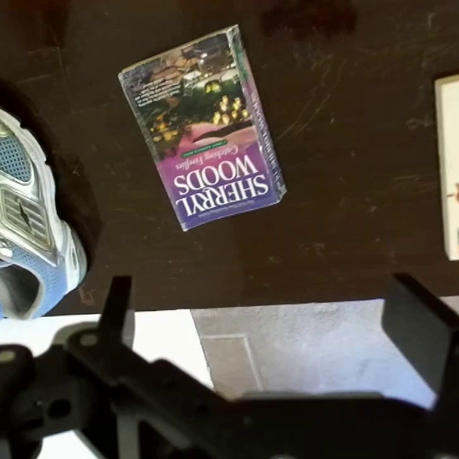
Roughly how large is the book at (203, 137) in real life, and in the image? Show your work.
True span ≈ 17.1 cm
Endpoints: (177, 47), (227, 216)
Apparent span = √((227 − 177)² + (216 − 47)²) = 176 px
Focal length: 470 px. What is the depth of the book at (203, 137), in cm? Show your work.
Distance = focal length × true span ÷ apparent span = 470 × 17.1 ÷ 176 = 45.7 cm
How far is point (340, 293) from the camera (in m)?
0.543
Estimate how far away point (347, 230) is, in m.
0.501
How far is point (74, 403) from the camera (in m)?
0.115
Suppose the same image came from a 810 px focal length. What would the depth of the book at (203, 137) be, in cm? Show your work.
Distance = focal length × true span ÷ apparent span = 810 × 17.1 ÷ 176 = 78.7 cm
